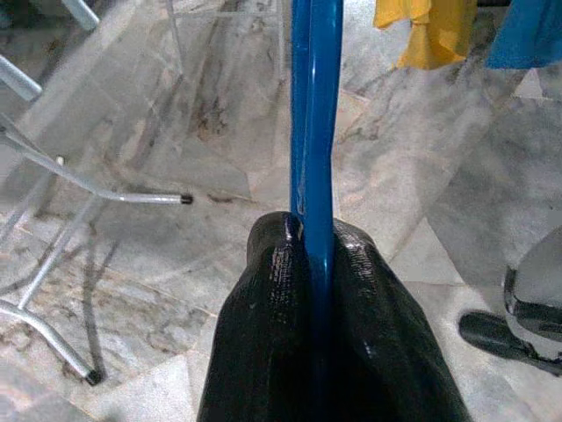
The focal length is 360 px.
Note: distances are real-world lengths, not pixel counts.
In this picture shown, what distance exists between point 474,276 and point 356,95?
609 millimetres

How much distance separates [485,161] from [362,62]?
0.492 metres

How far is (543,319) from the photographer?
1.221 ft

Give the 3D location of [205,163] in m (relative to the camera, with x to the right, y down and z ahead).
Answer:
(-0.232, -0.138, 1.061)

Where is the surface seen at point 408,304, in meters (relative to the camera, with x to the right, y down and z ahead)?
(0.022, 0.017, 0.063)

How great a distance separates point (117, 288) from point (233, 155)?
0.485 meters

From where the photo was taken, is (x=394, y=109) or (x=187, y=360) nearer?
(x=187, y=360)

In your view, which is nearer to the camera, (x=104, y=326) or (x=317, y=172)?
(x=317, y=172)

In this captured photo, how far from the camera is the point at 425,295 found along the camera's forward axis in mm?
751

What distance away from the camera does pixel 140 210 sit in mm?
1035

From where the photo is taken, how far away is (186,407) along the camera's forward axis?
76.3 cm

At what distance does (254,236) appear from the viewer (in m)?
0.080

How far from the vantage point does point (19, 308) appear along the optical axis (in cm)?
80.8

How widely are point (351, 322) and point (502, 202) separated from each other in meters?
0.907

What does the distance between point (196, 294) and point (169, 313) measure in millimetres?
79

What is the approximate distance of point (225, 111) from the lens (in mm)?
1146

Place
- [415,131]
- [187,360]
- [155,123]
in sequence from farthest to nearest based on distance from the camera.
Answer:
[155,123] > [415,131] > [187,360]

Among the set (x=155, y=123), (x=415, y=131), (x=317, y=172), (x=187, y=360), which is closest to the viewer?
(x=317, y=172)

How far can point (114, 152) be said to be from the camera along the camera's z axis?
1.178 m

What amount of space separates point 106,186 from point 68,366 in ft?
1.700

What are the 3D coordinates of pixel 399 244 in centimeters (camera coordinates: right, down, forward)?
(27.2, 8.2, 82.0)

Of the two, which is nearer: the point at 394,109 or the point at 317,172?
the point at 317,172

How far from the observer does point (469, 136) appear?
0.919 meters
